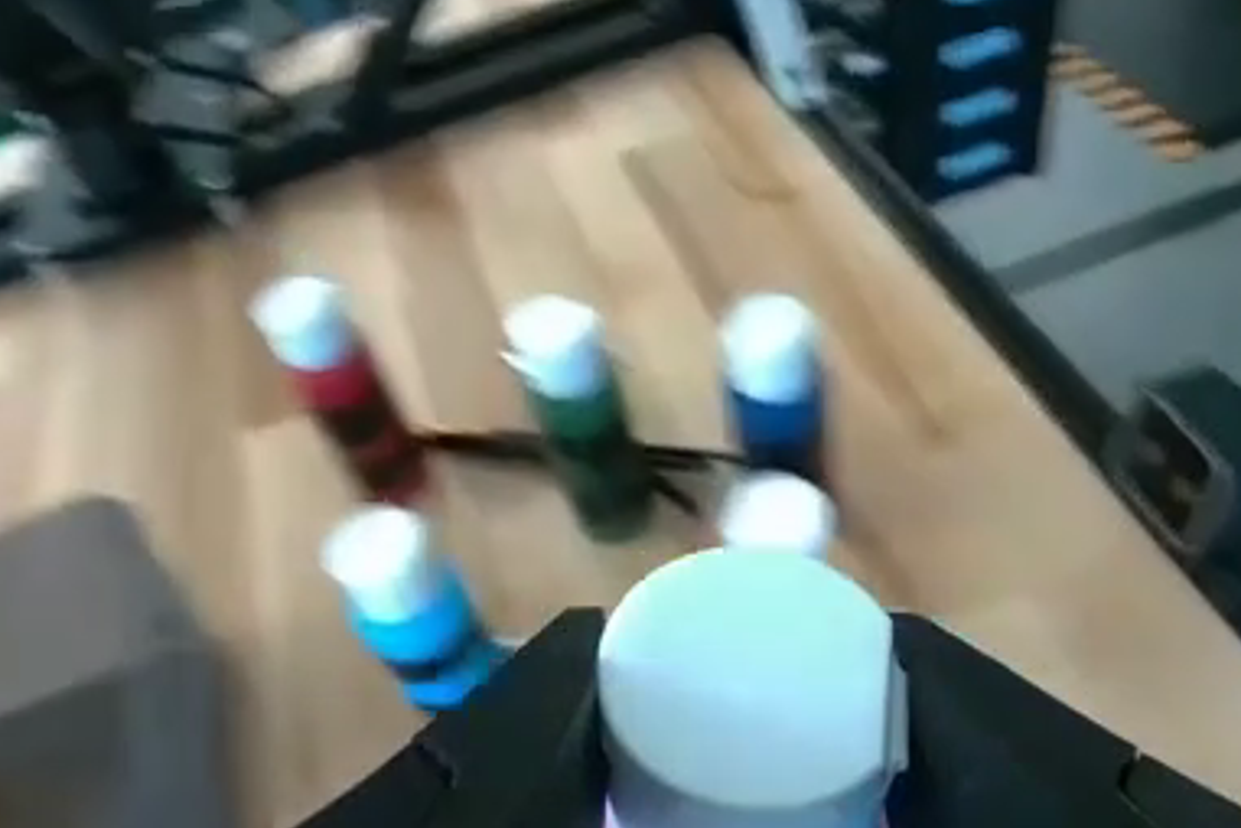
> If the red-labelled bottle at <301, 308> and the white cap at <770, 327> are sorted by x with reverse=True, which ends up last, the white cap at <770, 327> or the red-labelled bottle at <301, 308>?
the red-labelled bottle
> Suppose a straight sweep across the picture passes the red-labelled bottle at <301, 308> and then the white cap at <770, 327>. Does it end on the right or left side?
right
